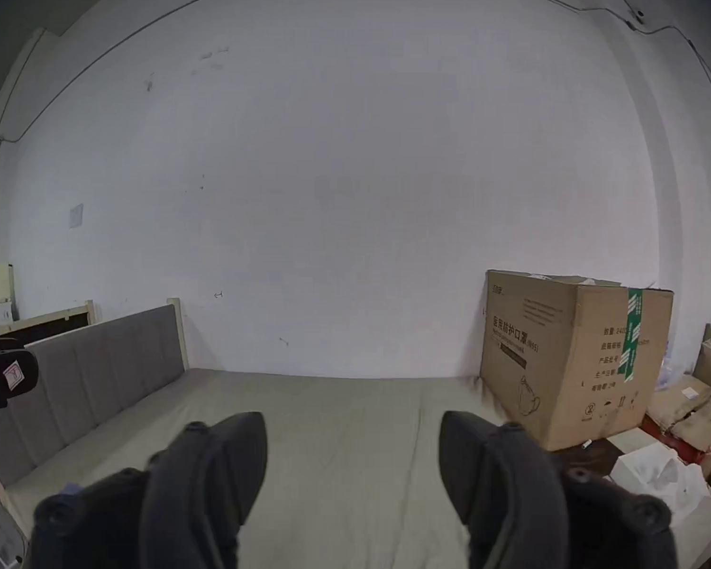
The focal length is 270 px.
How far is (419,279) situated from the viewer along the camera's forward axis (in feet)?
3.78

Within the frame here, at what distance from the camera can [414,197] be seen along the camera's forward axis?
1114 mm

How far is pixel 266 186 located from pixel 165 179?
0.64 metres

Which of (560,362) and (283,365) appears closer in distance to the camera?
(560,362)

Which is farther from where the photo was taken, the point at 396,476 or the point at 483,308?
the point at 483,308

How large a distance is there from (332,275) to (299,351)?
38.4cm

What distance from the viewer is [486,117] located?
103.8 cm

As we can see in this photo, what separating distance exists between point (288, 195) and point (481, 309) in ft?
3.33

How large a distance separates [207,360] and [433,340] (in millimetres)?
1145

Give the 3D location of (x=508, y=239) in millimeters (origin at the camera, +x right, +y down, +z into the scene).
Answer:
(698, -216, 1102)

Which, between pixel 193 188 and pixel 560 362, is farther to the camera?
pixel 193 188

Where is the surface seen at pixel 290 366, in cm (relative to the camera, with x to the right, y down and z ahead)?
(-30.9, 39.0, 121.8)

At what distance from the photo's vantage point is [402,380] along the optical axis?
1161 mm

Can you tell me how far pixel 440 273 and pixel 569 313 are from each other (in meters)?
0.63

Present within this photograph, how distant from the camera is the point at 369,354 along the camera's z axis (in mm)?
1192

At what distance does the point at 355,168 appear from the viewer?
1.12m

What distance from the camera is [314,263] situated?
1.17 meters

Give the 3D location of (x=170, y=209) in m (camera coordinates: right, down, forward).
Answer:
(-0.978, -0.417, 1.184)

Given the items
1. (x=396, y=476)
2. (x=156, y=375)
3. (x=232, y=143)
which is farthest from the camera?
(x=232, y=143)

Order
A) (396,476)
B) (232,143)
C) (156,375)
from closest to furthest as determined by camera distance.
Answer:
(396,476) → (156,375) → (232,143)

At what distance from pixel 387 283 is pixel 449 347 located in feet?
1.36

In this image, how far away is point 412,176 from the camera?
3.622 ft

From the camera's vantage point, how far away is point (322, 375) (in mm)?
1211
